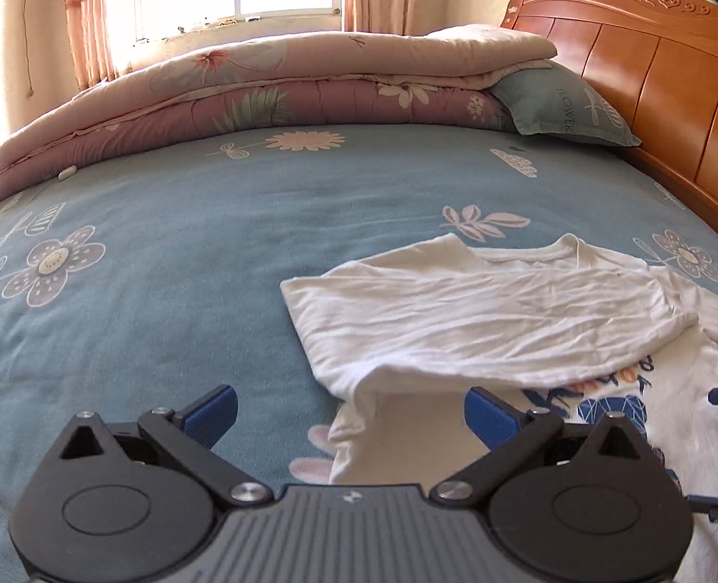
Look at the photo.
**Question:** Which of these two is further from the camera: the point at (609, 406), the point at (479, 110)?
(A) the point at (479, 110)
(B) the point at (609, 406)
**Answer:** A

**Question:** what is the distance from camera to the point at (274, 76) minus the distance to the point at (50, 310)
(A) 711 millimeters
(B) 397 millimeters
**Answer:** B

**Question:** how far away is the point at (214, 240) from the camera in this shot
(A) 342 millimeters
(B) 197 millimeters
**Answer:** A

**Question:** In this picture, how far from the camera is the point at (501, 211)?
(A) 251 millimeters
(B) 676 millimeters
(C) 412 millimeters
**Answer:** C

